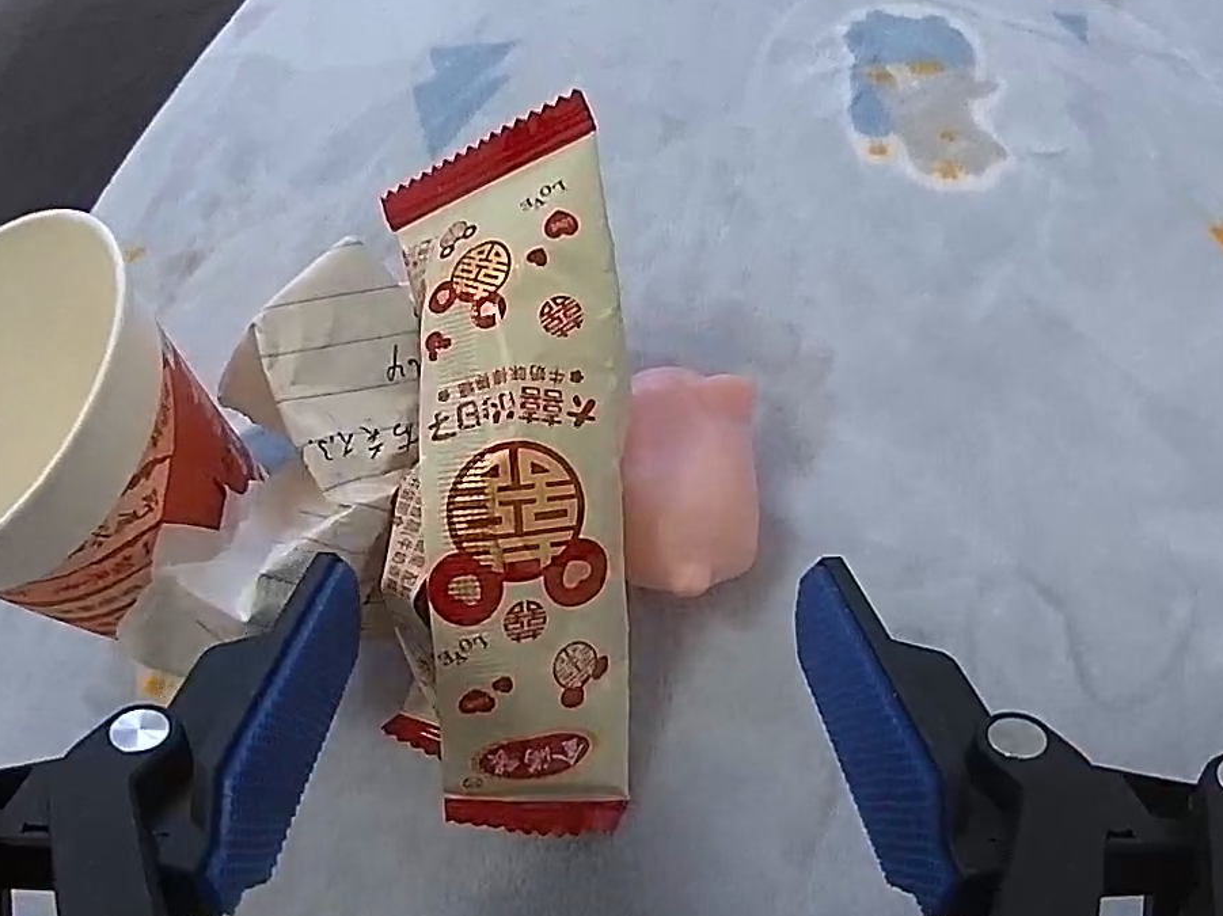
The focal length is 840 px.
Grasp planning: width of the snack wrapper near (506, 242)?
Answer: It measures about 31 millimetres.
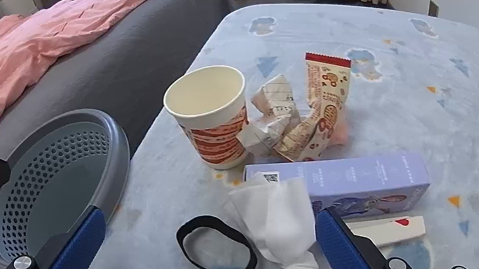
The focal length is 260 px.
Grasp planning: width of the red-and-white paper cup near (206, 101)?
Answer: It measures about 59 millimetres.
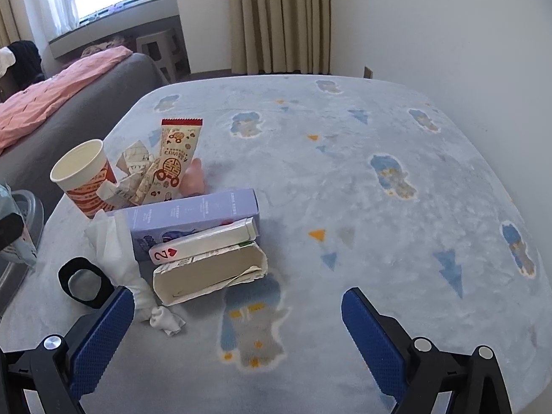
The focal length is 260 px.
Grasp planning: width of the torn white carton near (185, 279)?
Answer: It measures about 29 millimetres.
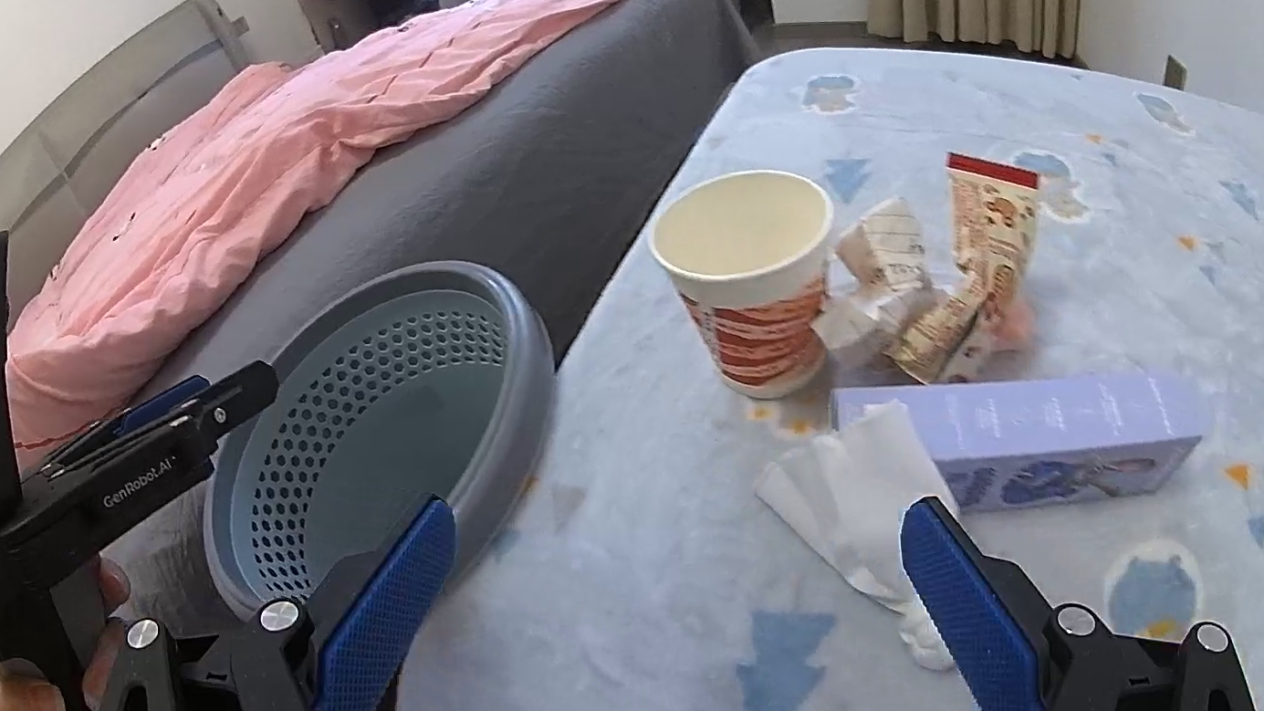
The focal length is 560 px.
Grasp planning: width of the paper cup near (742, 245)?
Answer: It measures about 60 millimetres.
